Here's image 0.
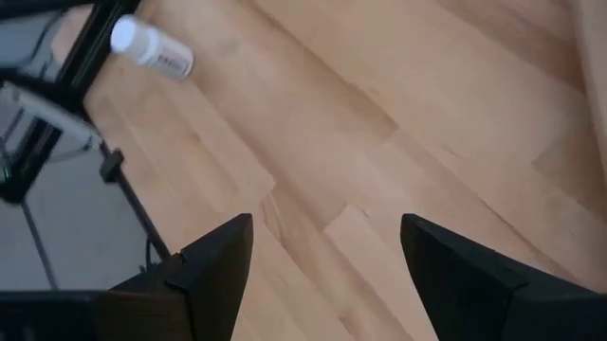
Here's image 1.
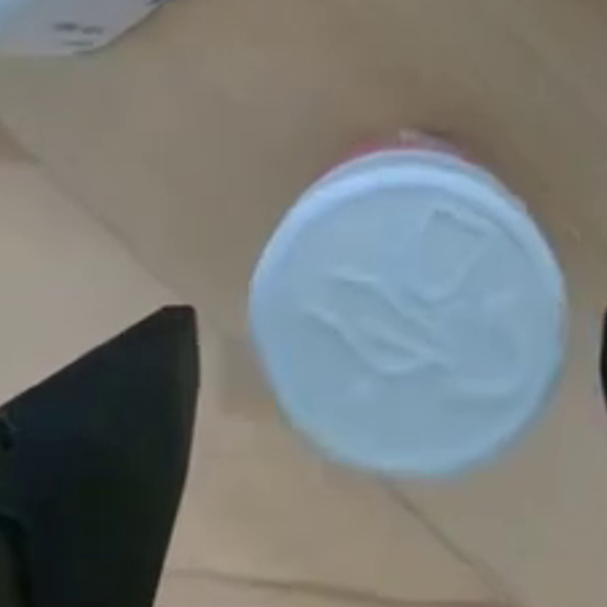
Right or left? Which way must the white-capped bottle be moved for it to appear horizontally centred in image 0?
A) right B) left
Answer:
A) right
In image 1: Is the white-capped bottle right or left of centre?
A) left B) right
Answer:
B) right
